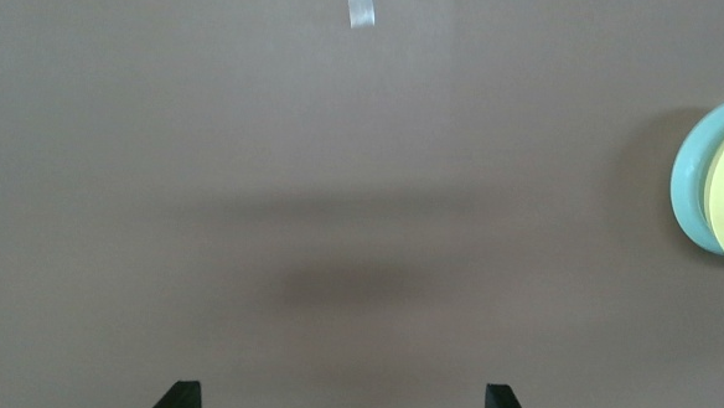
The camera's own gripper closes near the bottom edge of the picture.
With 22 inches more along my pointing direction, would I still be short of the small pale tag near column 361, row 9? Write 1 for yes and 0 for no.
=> 0
